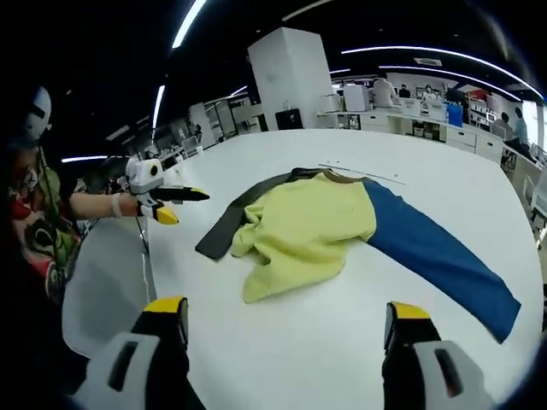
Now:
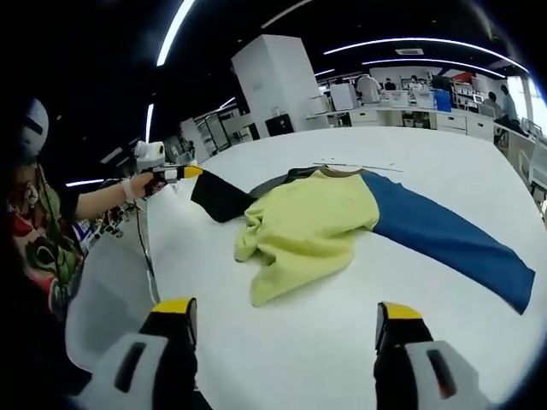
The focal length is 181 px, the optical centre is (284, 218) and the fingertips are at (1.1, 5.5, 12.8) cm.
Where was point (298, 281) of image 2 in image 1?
[289, 284]
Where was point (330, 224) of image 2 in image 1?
[327, 230]
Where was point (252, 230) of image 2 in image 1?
[250, 227]
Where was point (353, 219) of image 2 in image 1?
[350, 228]
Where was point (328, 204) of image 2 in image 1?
[327, 209]
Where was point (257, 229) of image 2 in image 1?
[256, 227]
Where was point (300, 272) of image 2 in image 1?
[292, 276]
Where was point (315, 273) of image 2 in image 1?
[307, 278]
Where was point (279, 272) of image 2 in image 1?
[272, 272]
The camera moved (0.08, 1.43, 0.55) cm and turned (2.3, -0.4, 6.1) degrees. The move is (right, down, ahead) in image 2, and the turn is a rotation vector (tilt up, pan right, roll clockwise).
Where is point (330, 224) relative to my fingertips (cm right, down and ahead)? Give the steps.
Same point in image 1: (327, 230)
Lens distortion: small
Corrected for the turn = (327, 230) rotated by (-2.3, 0.4, -6.1) degrees = (330, 233)
Shift in y = 233 - 224 = 9 px, too small to triangulate
Estimated depth ≈ 26.1 cm
Right of the camera ≈ 6.8 cm
Down from the camera ≈ 0.8 cm
From the fingertips = (right, down, depth) - fingertips = (6.8, 0.8, 26.1) - (1.1, 5.5, 12.8) = (5.7, -4.7, 13.3) cm
Between the fingers? no
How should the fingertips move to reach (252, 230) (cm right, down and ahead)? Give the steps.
Same point in image 1: (250, 227)
Lens distortion: small
Corrected for the turn = (250, 227) rotated by (-2.3, 0.4, -6.1) degrees = (253, 238)
Shift in y = 238 - 230 = 8 px, too small to triangulate
Estimated depth ≈ 32.0 cm
Right of the camera = (x - centre x) * depth / focal length = (252 - 284) * 32.0 / 181 = -5.7 cm
Down from the camera = (y - centre y) * depth / focal length = (230 - 218) * 32.0 / 181 = 2.1 cm
From the fingertips = (right, down, depth) - fingertips = (-5.7, 2.1, 32.0) - (1.1, 5.5, 12.8) = (-6.8, -3.4, 19.2) cm
Between the fingers? no
